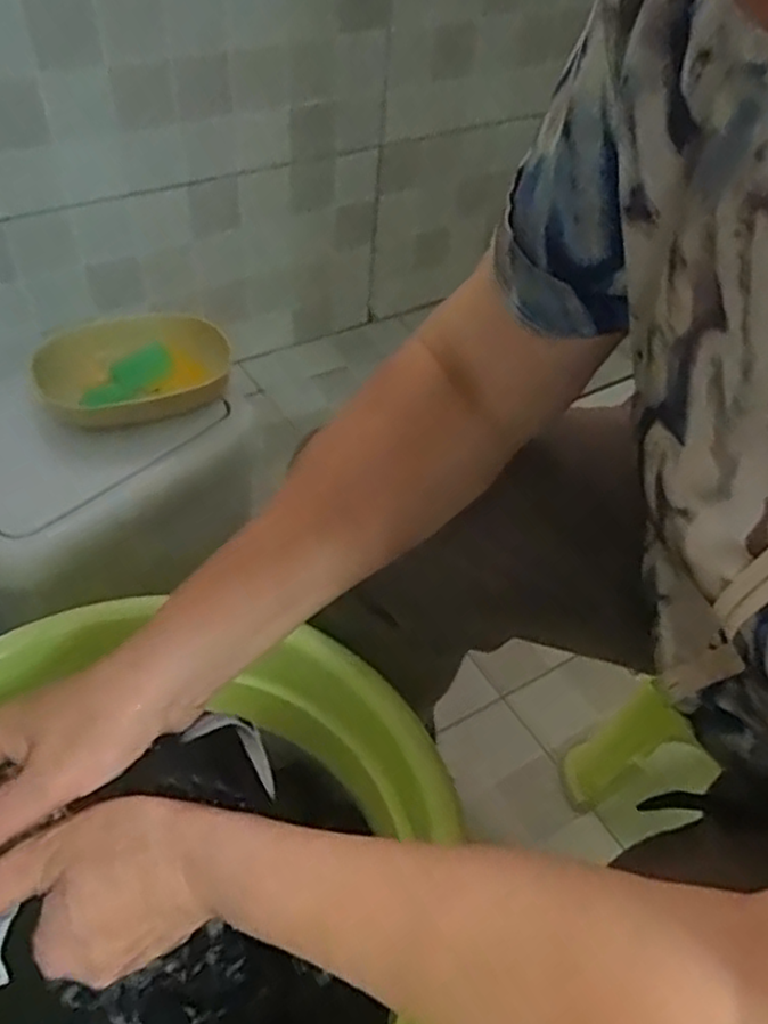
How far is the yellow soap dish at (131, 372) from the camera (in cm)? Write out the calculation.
Edge pixels: (34, 385), (230, 352)
True size ≈ 15.8 cm
Size in pixels = √((230 − 34)² + (385 − 352)²) = 199 px
Focal length ≈ 780 px
Depth = focal length × true size ÷ size in pixels = 780 × 15.8 ÷ 199 = 61.9 cm
